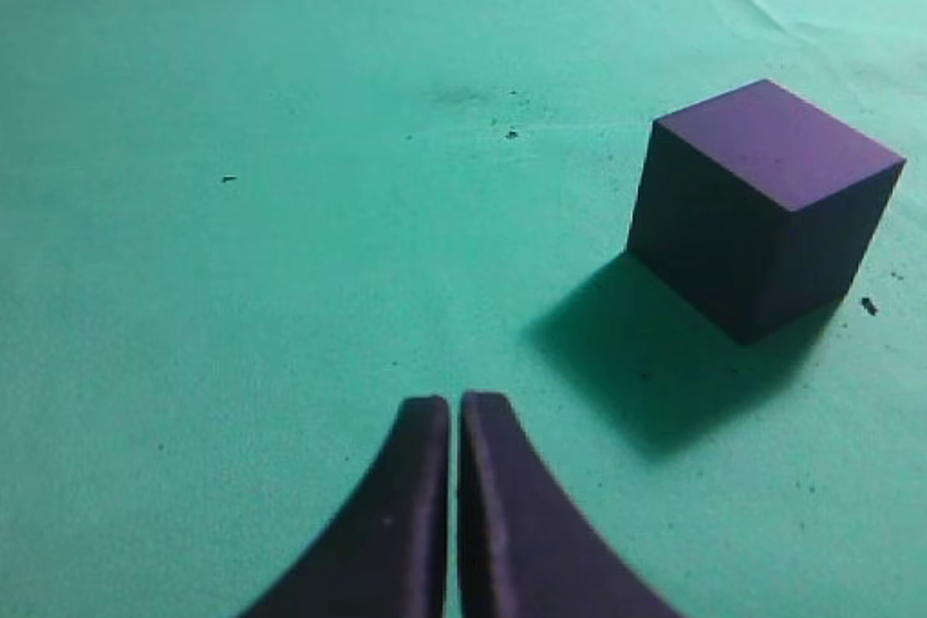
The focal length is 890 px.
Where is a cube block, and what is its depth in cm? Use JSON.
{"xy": [765, 205], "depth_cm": 27.6}
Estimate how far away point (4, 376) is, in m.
0.294
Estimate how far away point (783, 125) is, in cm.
30.6
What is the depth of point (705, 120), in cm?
30.8
